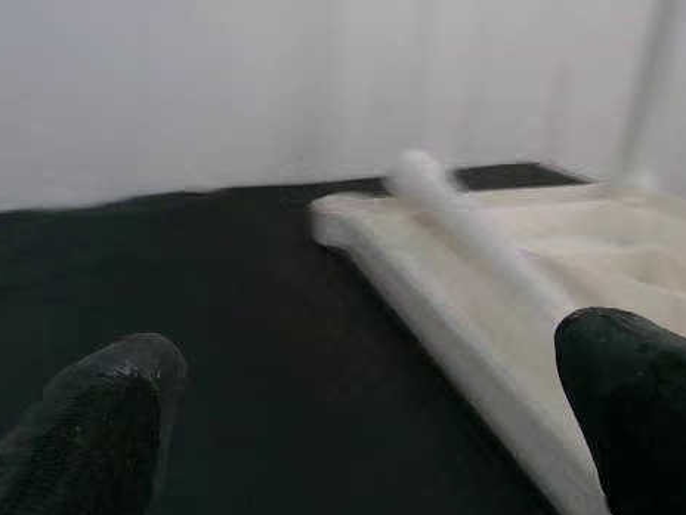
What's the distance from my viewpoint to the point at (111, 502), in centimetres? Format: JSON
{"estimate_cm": 7}
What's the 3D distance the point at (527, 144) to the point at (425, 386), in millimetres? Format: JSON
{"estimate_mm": 582}
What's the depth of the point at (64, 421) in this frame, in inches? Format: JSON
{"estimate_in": 3}
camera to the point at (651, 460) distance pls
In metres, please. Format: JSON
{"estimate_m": 0.07}
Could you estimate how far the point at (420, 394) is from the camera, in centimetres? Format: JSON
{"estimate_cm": 35}
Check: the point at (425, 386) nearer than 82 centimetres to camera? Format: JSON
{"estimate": true}
